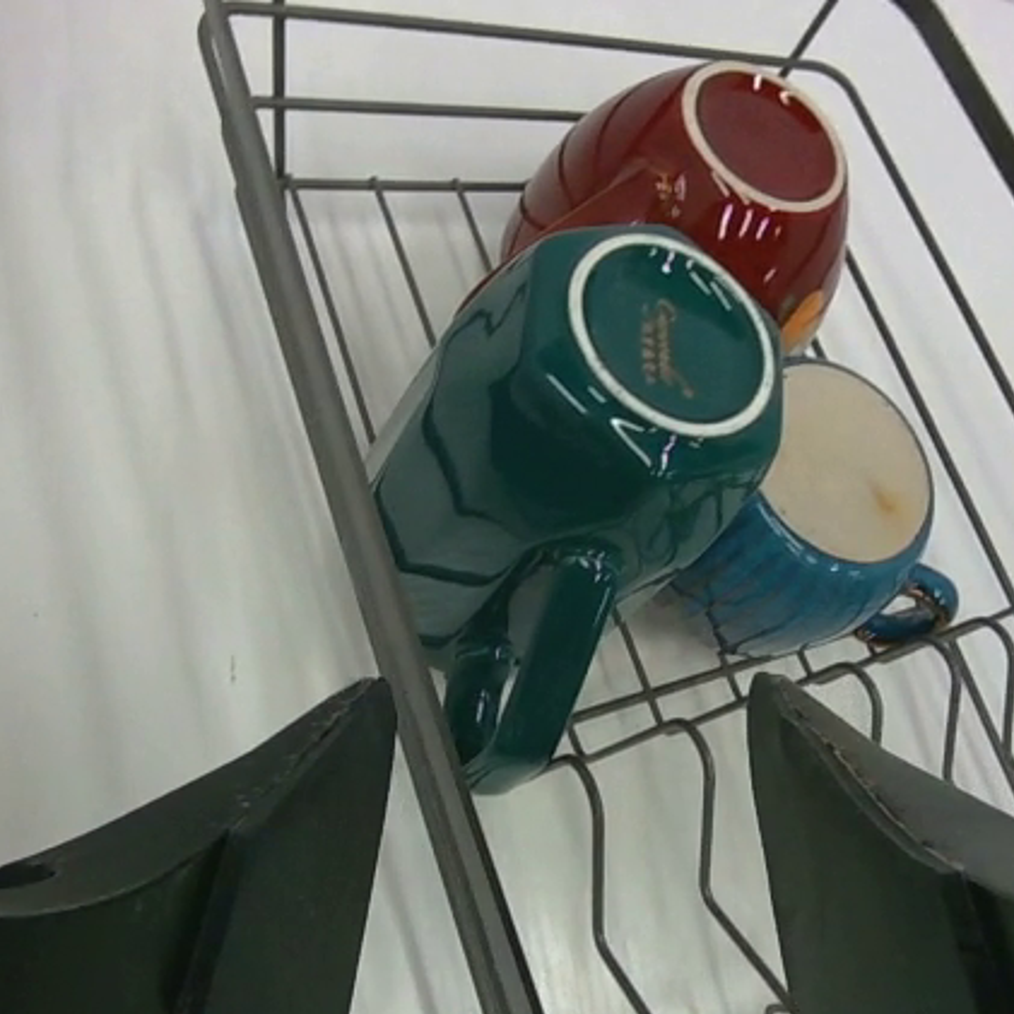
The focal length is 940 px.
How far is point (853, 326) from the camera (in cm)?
42.2
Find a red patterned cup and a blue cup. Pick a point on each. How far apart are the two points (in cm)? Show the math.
Red patterned cup: at (718, 150), depth ≈ 26.5 cm
Blue cup: at (824, 547), depth ≈ 24.9 cm
Difference across the image ≈ 11.6 cm
Depth difference = 26.5 − 24.9 = 1.6 cm
Total distance = √(difference across the image² + depth difference²) = √(11.6² + 1.6²) = 11.7 cm
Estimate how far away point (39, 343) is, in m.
0.27
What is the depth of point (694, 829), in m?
0.30
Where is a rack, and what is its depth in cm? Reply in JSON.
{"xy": [991, 699], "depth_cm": 37.4}
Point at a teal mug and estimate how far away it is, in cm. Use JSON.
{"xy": [584, 432], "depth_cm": 17.4}
